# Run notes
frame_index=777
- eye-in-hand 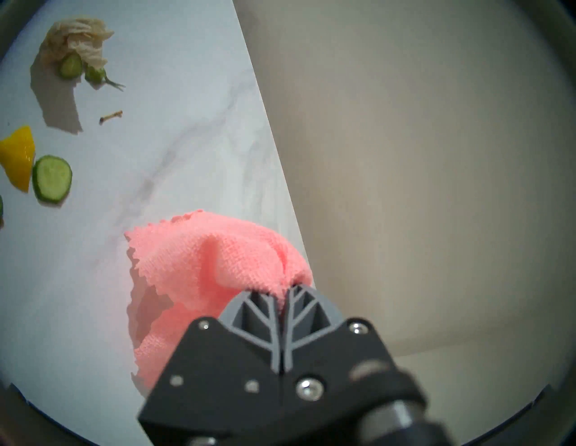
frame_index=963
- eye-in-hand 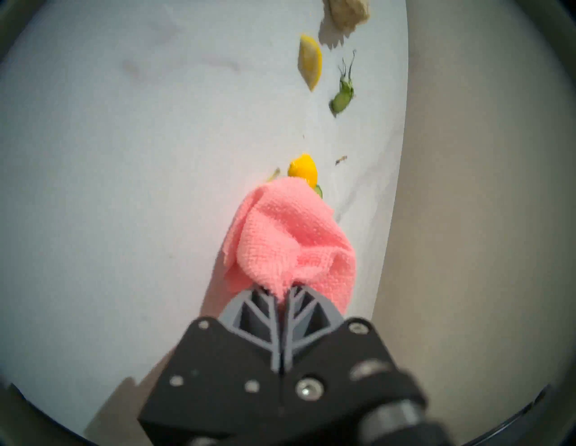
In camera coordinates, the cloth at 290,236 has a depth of 12 cm.
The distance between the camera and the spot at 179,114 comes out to 8 cm.
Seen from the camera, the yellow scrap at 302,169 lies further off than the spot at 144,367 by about 7 cm.
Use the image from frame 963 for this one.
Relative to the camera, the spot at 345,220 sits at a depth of 29 cm.
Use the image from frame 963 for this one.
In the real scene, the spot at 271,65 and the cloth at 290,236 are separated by 10 cm, point to point.
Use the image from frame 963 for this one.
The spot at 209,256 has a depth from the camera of 11 cm.
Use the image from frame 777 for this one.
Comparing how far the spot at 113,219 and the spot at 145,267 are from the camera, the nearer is the spot at 145,267.
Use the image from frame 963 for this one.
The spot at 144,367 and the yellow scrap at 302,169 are 15 cm apart.
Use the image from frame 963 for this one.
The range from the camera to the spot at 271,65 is 12 cm.
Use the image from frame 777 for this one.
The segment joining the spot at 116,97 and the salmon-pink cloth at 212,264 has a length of 19 cm.
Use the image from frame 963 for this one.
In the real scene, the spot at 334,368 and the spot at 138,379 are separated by 9 cm, point to point.
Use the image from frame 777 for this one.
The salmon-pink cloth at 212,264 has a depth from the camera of 12 cm.
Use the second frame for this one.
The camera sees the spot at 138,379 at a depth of 8 cm.
